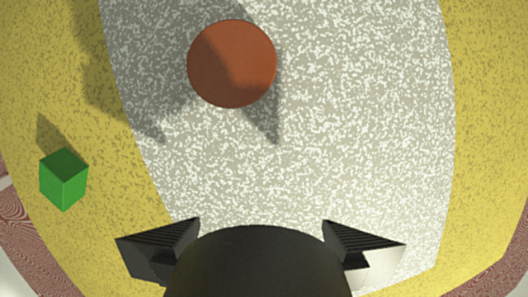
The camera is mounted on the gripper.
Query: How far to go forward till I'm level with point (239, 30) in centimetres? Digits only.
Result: 1.6
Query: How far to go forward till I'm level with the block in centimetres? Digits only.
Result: 0.8
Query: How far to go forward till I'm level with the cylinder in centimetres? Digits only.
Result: 1.7
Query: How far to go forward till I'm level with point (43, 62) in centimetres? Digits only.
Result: 4.2
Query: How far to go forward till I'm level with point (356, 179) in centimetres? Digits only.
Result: 4.2
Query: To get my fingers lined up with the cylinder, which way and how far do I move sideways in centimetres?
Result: left 1.7
